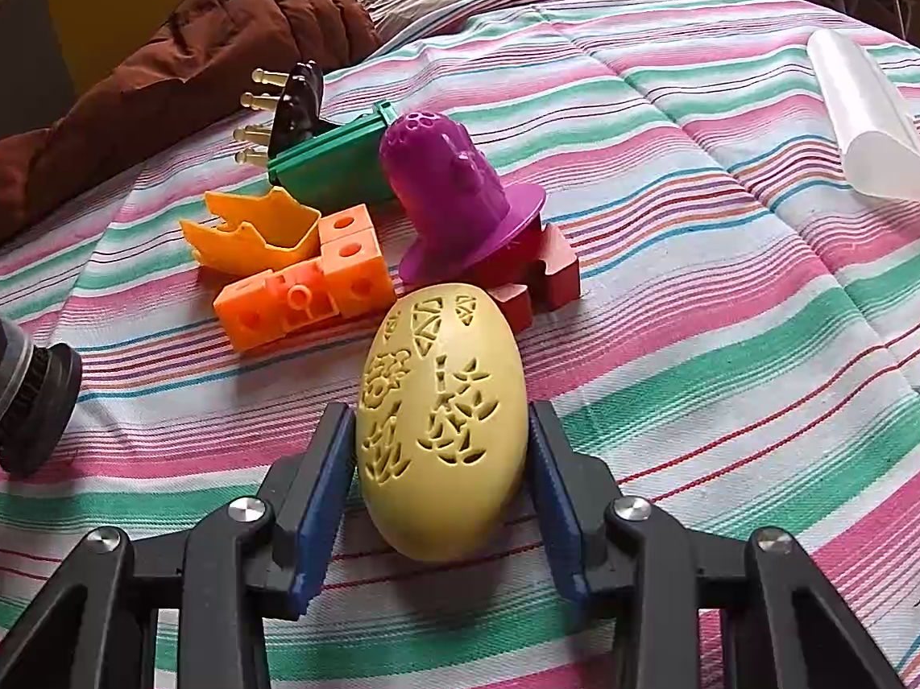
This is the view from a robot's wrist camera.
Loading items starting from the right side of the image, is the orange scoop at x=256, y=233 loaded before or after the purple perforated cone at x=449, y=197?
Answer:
after
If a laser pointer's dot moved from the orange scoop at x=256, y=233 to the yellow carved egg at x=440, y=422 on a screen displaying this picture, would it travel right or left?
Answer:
right
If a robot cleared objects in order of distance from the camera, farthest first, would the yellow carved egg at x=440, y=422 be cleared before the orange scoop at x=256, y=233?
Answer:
no
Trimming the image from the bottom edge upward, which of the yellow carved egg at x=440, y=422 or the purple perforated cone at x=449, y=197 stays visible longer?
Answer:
the purple perforated cone
